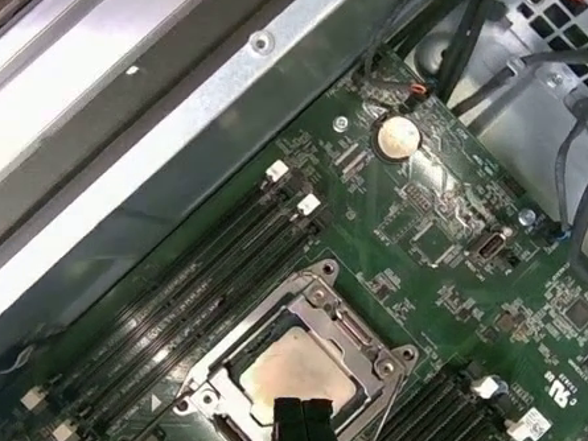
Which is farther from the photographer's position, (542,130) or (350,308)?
(542,130)

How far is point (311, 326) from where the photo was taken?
9.48 inches

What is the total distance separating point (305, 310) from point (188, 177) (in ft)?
0.30

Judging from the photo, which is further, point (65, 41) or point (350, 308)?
point (65, 41)

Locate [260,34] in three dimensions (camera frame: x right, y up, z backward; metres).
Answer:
(-0.007, 0.036, -0.102)

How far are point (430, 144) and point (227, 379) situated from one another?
14.6cm

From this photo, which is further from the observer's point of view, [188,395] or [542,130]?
[542,130]

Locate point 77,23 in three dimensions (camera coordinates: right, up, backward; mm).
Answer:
(-115, 105, -272)

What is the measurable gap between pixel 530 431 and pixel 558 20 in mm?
196

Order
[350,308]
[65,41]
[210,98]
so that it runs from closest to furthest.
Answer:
[210,98] < [350,308] < [65,41]

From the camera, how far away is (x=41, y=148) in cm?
9.7

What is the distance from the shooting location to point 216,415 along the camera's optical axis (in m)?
0.24

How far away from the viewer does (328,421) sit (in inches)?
5.35

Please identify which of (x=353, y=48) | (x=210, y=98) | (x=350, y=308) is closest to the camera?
(x=210, y=98)

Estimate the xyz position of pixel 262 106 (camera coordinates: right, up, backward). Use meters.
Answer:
(-0.011, 0.040, -0.182)

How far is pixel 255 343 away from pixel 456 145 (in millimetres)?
135

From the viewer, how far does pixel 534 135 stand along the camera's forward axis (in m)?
0.28

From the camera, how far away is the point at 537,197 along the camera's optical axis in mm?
272

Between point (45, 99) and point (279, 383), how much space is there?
188 millimetres

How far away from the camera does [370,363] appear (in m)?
0.24

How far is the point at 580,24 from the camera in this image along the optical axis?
0.24 m

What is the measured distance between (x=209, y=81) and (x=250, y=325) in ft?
0.53

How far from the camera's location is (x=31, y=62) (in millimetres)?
269
